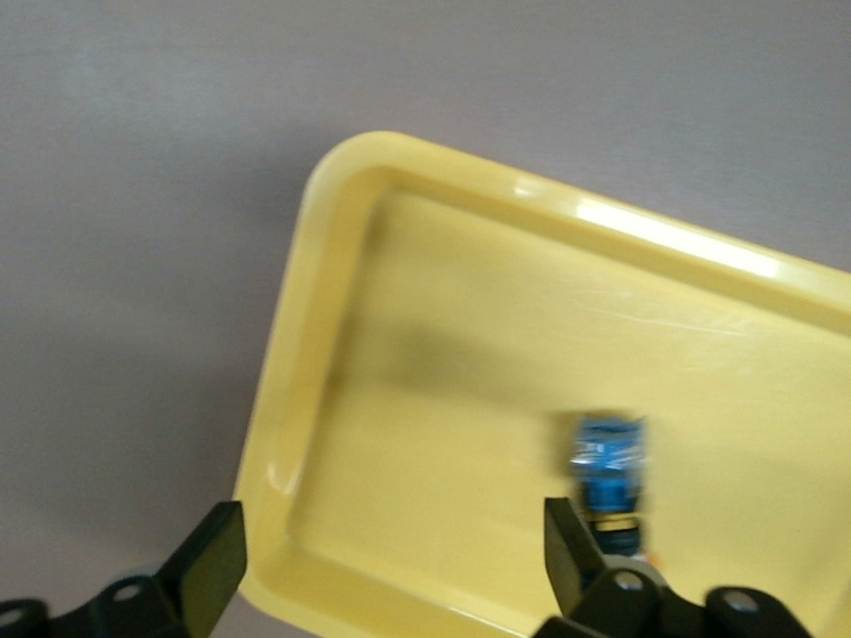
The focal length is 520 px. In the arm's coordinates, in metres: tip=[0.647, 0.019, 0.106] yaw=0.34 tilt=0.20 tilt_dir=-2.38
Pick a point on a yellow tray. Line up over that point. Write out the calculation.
Yellow tray: at (474, 302)
Spot straight below the gripper: (442, 396)
Error right in the picture ≈ 0.015 m
Error up in the picture ≈ 0.050 m
Picture right, in the arm's axes = (cos(yaw), sin(yaw)) = (cos(0.34), sin(0.34)) = (0.943, 0.333)
Picture up, in the arm's axes = (-sin(yaw), cos(yaw)) = (-0.333, 0.943)
Move = error right × picture right + error up × picture up = 0.015 × (0.943, 0.333) + 0.050 × (-0.333, 0.943) = (-0.003, 0.052) m
New position = tip + move = (0.647, 0.019) + (-0.003, 0.052) = (0.644, 0.071) m
Length of the move = √((-0.003)² + 0.052²) = 0.052 m
Already lined up (within 0.02 m)? 0.052 ≥ 0.02, so no
